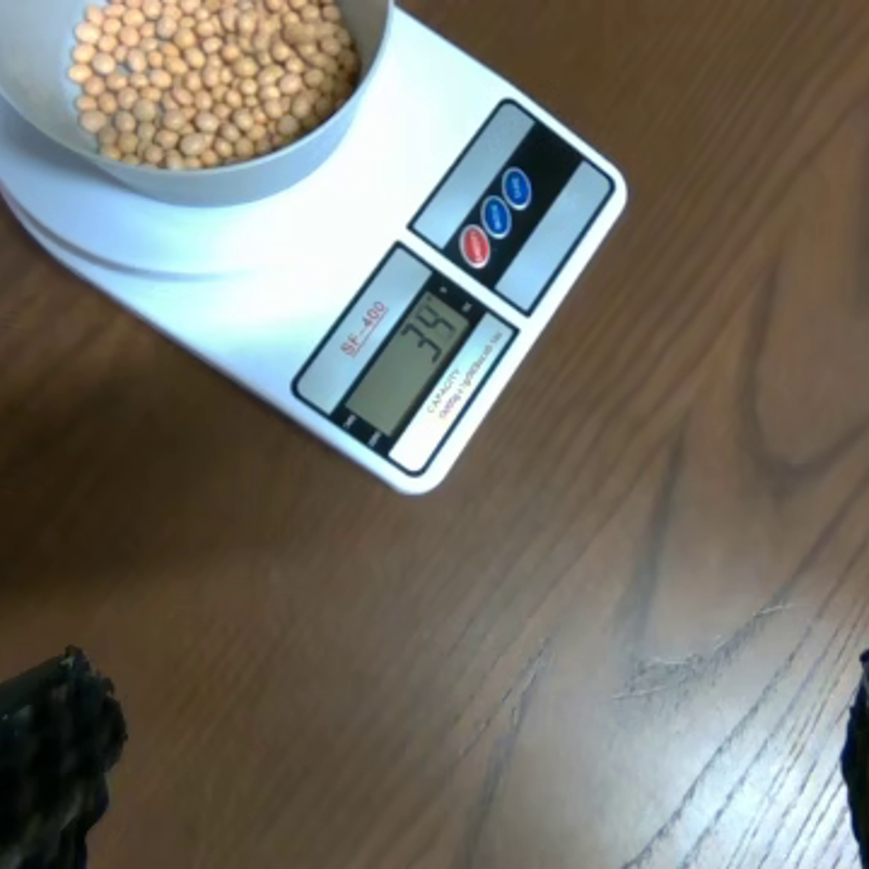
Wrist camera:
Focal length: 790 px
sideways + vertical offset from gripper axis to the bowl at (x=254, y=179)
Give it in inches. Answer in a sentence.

The horizontal and vertical correction to target the bowl at (x=254, y=179) is 2.7 inches left and 1.5 inches up.

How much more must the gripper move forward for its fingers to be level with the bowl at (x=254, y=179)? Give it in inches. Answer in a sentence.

Counting only the direction the gripper points, the bowl at (x=254, y=179) is ahead of the jaw tips by 6.6 inches.

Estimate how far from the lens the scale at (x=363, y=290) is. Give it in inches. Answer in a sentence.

The scale at (x=363, y=290) has a depth from the camera of 10.9 inches.

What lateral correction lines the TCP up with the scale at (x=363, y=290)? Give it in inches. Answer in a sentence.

The left-right offset of the scale at (x=363, y=290) with respect to the end effector is 1.7 inches left.

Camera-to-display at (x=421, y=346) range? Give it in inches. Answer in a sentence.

Seen from the camera, the display at (x=421, y=346) lies at a depth of 11.0 inches.

